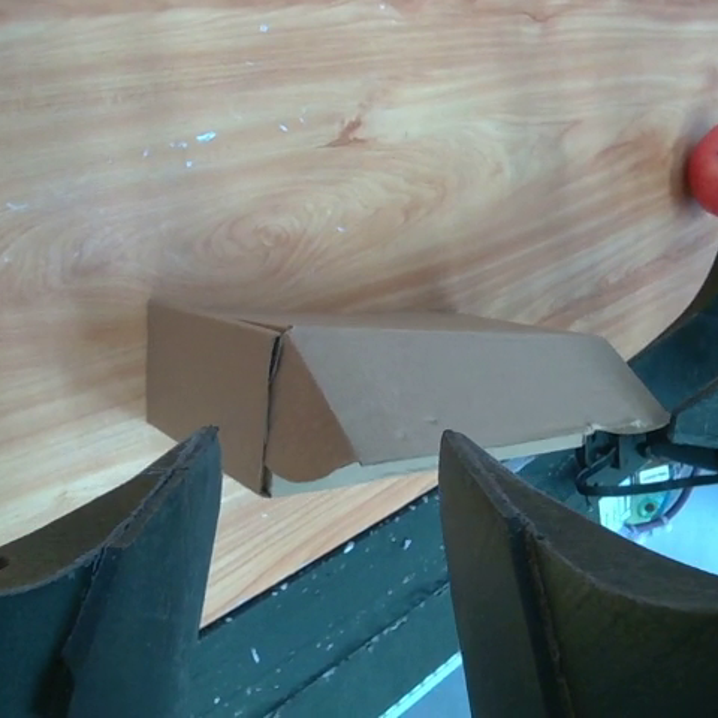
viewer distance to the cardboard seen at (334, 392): 181 mm
